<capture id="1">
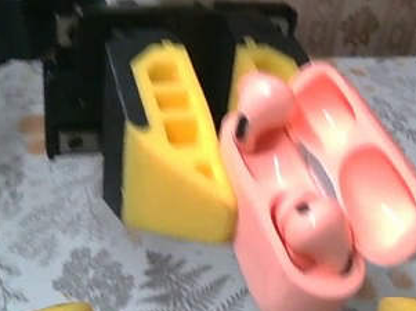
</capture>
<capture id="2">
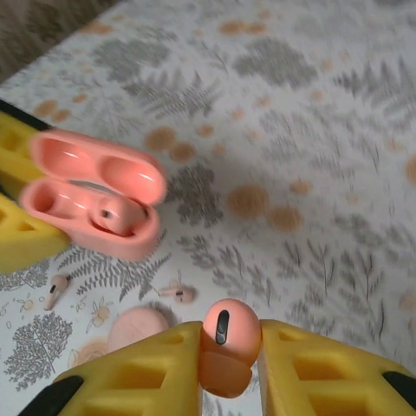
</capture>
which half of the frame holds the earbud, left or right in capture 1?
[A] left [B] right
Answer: B
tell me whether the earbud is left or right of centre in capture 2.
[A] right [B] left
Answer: B
